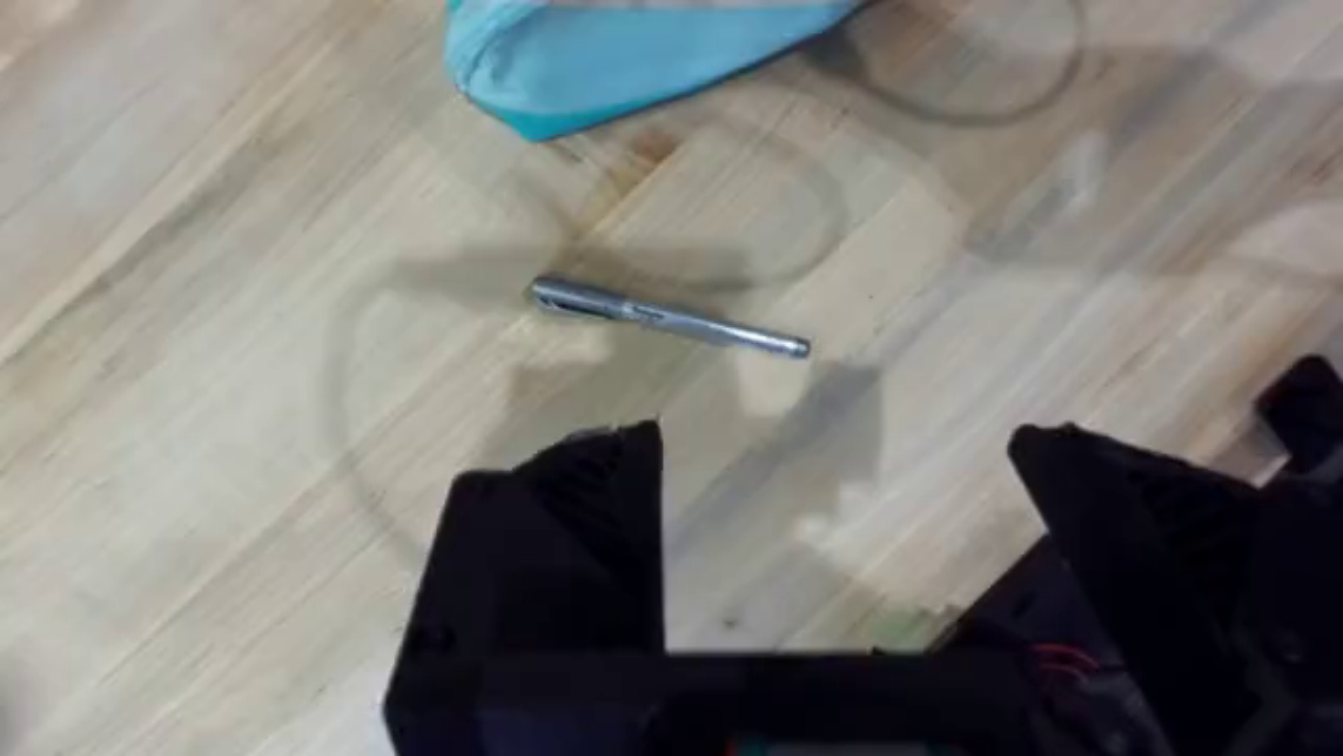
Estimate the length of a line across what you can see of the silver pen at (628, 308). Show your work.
Physical size ~ 14.4 cm
Endpoints: (529, 288), (810, 347)
Size in the image = sqrt((810 - 529)**2 + (347 - 288)**2) = 287 px
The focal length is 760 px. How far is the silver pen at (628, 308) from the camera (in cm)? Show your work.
Distance = focal length * physical size / size in the image = 760 * 14.4 / 287 = 38.1 cm
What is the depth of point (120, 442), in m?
0.362
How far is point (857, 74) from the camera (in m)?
0.387
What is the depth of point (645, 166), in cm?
37.9
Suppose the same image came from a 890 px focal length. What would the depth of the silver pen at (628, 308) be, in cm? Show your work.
Distance = focal length * physical size / size in the image = 890 * 14.4 / 287 = 44.7 cm
